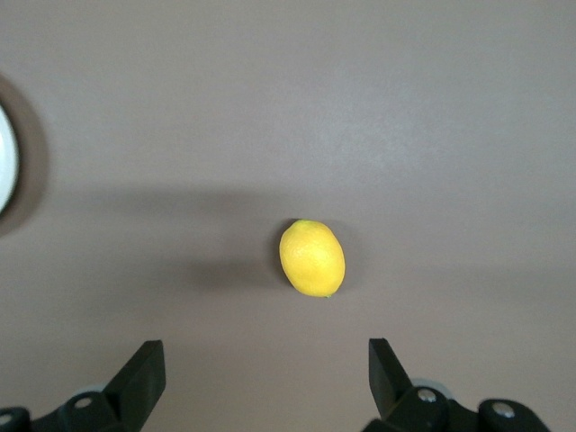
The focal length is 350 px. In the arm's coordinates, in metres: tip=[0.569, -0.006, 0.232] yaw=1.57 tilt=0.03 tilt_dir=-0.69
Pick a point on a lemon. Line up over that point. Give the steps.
Lemon: at (311, 258)
Spot straight below the gripper: (281, 251)
Error right in the image ≈ 0.030 m
Error up in the image ≈ -0.004 m
Image right, in the arm's axes = (cos(yaw), sin(yaw)) = (cos(1.57), sin(1.57)) = (0.001, 1.000)
Image up, in the arm's axes = (-sin(yaw), cos(yaw)) = (-1.000, 0.001)
Move = error right × image right + error up × image up = 0.030 × (0.001, 1.000) + (-0.004) × (-1.000, 0.001) = (0.004, 0.030) m
Target = tip + move = (0.569, -0.006) + (0.004, 0.030) = (0.573, 0.024) m
Length of the move = √(0.004² + 0.030²) = 0.030 m
Already lined up (within 0.02 m)? 0.030 ≥ 0.02, so no
